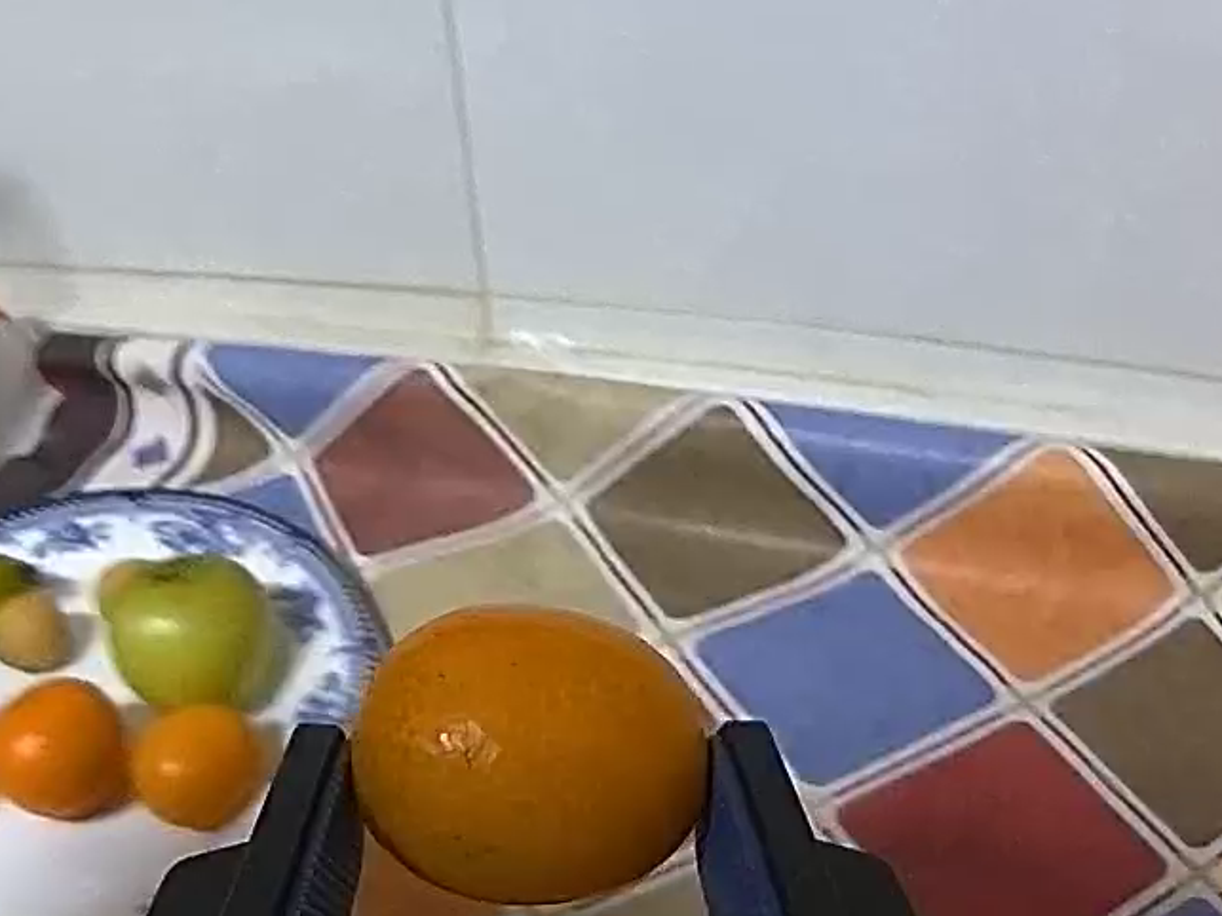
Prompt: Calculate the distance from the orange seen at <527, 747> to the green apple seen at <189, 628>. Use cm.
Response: 23.2 cm

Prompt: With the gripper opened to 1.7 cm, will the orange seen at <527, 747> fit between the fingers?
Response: no

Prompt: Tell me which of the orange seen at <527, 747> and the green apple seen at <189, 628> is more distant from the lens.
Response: the green apple

